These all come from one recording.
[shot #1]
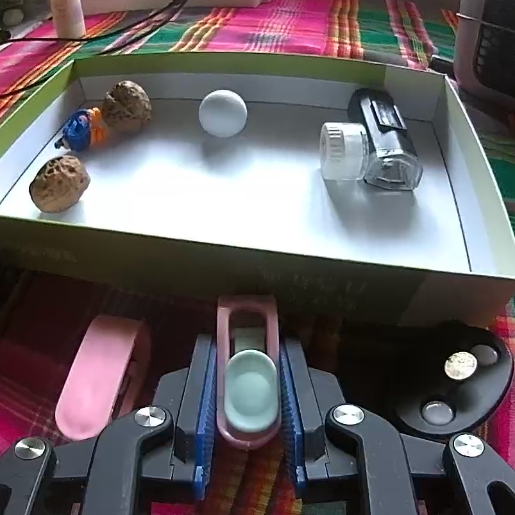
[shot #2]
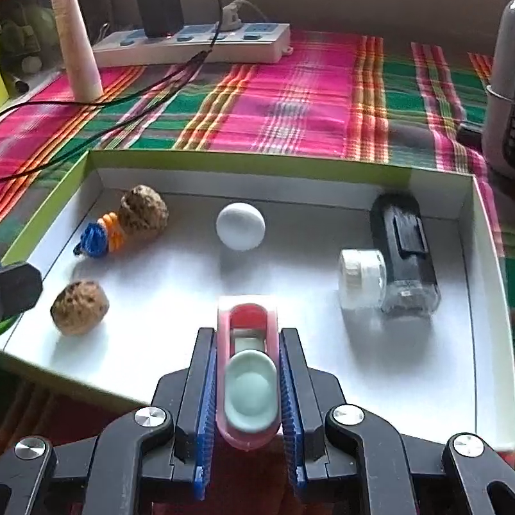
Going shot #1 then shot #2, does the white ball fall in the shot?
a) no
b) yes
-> b)
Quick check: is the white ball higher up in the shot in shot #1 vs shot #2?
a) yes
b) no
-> a)
